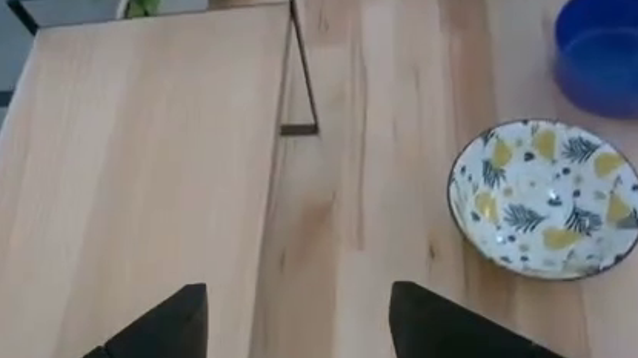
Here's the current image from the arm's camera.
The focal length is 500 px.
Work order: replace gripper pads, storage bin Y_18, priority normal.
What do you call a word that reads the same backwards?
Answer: A palindrome
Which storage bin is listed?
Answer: Bin Y_18
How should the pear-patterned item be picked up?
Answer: Grip it gently by the rim and keep it level so it doesn't slip or chip.
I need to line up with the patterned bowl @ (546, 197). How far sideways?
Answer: 214 mm right.
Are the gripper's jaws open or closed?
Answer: The gripper's jaws are open.
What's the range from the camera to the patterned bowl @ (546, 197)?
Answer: Approx. 387 mm.
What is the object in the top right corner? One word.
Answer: Bowl
